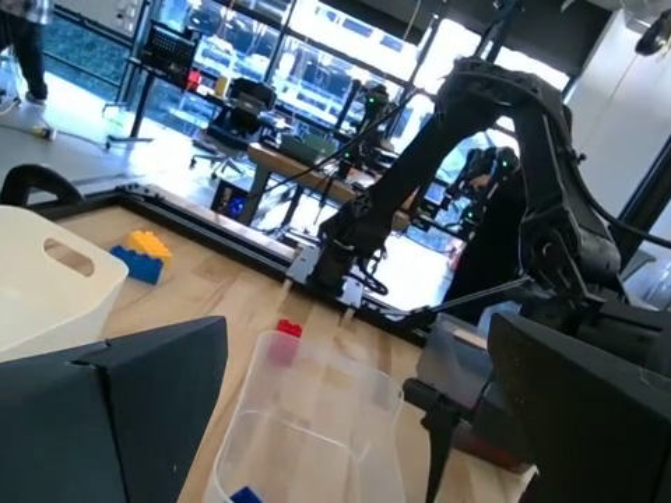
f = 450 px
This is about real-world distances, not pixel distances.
Pixel (417,60) and pixel (232,199) are 8 feet apart.
Pixel (417,60) appears at a camera distance of 14 feet.
Pixel (344,52) is farther from the camera than pixel (63,327) by 13 feet.
Measured in 3D, the distance from pixel (344,52) to pixel (340,221) is 13 feet.
Comparing how far pixel (379,23) and pixel (537,104) are from the camera, the farther is pixel (379,23).
The segment joining pixel (379,23) and pixel (63,327) has a length of 15 feet.
